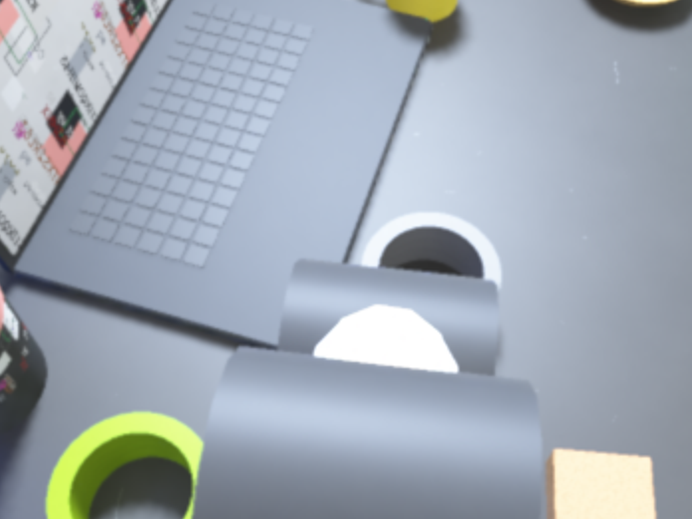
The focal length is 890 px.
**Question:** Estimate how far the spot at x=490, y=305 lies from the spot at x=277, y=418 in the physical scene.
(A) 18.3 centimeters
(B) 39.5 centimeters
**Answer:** A

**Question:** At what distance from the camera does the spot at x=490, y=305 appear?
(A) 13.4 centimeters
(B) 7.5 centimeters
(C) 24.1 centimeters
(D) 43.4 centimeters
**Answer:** D

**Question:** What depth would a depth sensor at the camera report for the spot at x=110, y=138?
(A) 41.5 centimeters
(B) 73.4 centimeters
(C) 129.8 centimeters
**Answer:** B

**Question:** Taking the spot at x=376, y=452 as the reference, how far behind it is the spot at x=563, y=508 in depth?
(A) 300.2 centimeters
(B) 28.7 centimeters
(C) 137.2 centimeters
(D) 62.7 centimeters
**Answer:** B

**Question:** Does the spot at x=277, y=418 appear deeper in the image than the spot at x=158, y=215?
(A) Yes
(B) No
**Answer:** B

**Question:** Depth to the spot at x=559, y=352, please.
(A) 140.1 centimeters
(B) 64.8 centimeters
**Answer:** B

